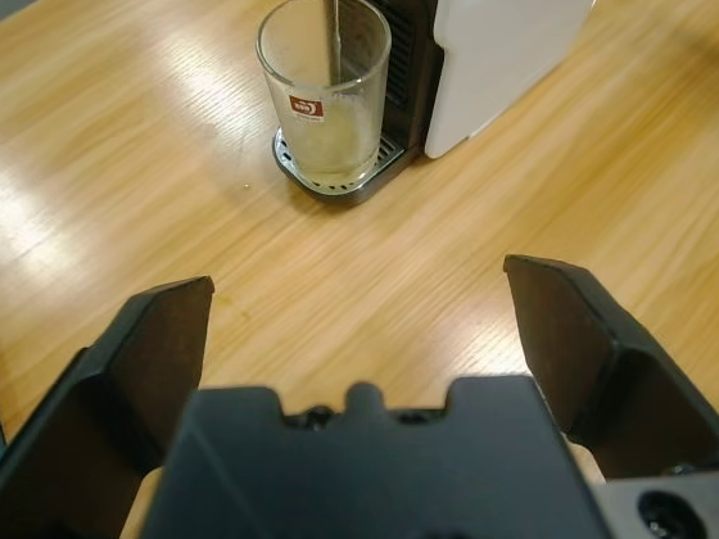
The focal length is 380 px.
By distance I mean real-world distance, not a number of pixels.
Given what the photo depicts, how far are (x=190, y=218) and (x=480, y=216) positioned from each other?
0.221 meters

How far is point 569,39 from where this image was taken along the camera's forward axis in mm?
330

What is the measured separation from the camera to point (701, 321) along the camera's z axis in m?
0.263

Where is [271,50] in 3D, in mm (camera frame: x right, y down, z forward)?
(-49, -120, 221)

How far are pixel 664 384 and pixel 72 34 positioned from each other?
20.24 inches

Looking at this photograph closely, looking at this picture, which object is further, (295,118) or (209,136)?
(209,136)

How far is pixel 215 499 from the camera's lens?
0.042m

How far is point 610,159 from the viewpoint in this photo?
12.60 inches

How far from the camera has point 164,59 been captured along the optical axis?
0.361 m

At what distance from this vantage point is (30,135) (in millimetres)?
325

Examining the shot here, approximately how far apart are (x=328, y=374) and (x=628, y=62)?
39.2cm

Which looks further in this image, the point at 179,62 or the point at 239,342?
the point at 179,62

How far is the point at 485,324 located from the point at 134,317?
226 millimetres

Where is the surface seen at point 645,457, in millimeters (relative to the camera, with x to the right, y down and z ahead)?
(54, 35, 68)

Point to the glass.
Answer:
[324, 89]

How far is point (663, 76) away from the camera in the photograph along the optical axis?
1.183ft

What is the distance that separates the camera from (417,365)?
249mm

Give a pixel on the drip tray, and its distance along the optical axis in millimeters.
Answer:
(348, 196), 280 millimeters

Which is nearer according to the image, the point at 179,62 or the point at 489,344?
the point at 489,344
